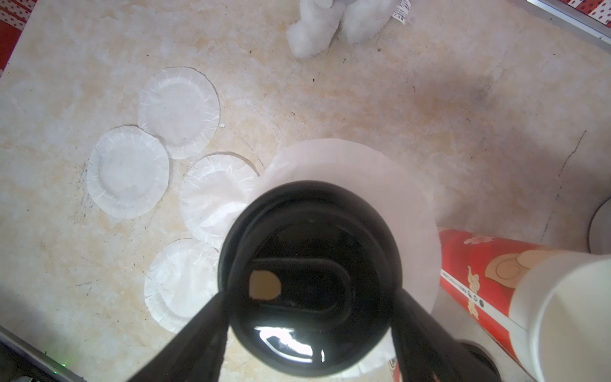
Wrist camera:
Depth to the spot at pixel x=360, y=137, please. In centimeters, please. 28.9 cm
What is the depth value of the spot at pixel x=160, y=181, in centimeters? 29.3 cm
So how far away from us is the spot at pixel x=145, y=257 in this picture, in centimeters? 29.9 cm
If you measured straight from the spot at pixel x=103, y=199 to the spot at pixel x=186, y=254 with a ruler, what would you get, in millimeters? 134 mm
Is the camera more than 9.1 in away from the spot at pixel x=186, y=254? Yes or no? yes
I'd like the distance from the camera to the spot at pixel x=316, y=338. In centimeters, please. 9.4 cm
